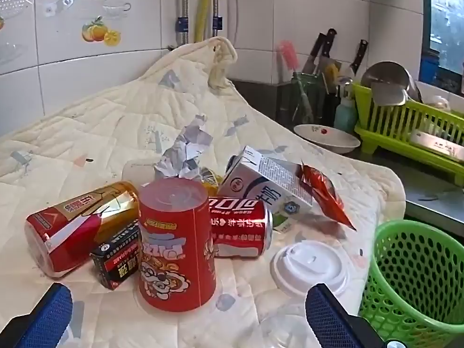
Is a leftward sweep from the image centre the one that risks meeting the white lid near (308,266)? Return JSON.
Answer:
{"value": "no"}
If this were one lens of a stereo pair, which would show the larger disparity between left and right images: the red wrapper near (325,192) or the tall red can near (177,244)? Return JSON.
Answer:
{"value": "the tall red can"}
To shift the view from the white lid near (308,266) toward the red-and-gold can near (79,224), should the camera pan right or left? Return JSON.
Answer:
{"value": "left"}
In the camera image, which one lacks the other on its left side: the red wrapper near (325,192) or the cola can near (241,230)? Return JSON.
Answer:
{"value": "the cola can"}
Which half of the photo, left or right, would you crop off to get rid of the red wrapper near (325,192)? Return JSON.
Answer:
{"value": "right"}
